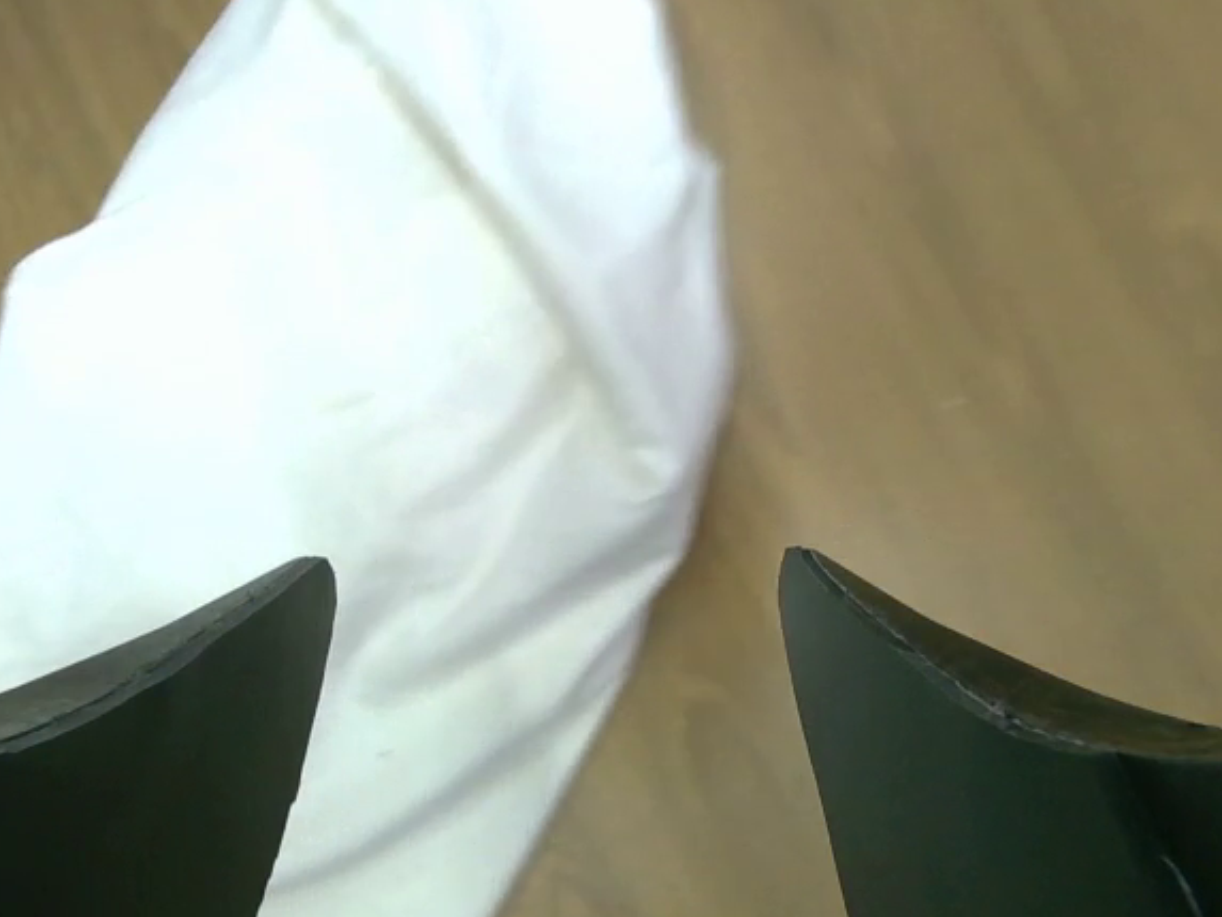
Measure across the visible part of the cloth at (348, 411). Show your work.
Real size ≈ 23.7 cm
Opposite edges: (52, 243), (657, 586)
Apparent size = √((657 − 52)² + (586 − 243)²) = 695 px
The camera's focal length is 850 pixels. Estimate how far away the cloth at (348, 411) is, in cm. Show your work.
Distance from the camera = focal length × real size ÷ apparent size = 850 × 23.7 ÷ 695 = 29.0 cm
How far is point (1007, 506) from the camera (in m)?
0.269
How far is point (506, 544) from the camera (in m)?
0.269
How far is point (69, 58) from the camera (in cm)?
32.9
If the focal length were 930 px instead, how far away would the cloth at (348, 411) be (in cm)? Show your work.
Distance from the camera = focal length × real size ÷ apparent size = 930 × 23.7 ÷ 695 = 31.7 cm
